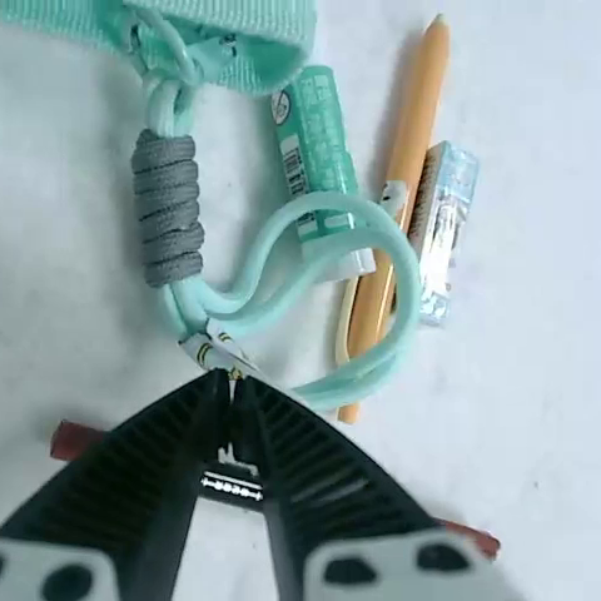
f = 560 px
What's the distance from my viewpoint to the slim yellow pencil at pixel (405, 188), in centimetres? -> Around 17 centimetres
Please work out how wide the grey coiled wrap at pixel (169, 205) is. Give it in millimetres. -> Around 15 millimetres
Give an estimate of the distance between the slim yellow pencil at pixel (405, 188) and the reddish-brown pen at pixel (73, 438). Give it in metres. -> Around 0.12 metres
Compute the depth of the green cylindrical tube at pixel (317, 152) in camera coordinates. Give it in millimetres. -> Around 149 millimetres
